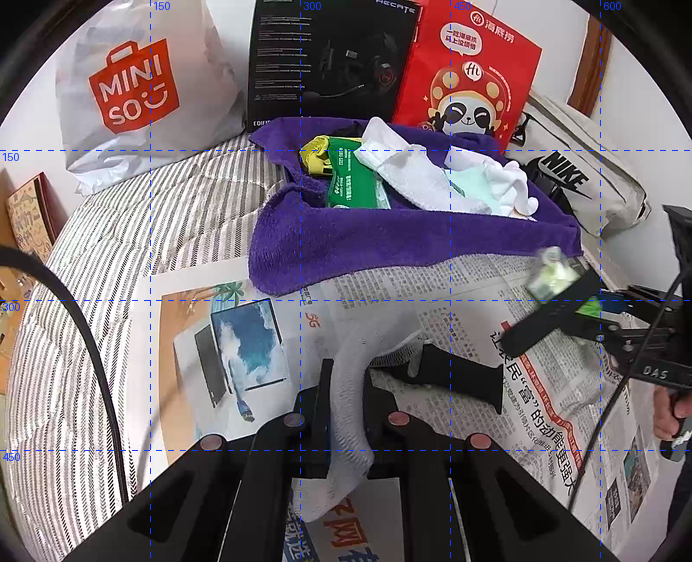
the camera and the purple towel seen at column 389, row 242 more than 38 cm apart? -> No
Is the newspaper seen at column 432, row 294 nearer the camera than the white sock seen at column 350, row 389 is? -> No
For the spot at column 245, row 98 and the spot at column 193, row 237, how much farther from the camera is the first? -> 9.2 cm
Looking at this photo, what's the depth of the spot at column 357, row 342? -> 10.9 cm
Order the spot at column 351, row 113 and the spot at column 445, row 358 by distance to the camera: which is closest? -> The spot at column 445, row 358
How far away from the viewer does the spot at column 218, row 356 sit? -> 12.4 cm
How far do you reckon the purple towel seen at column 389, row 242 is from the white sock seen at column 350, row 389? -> 10.0 cm
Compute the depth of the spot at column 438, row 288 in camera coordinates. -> 17.2 cm
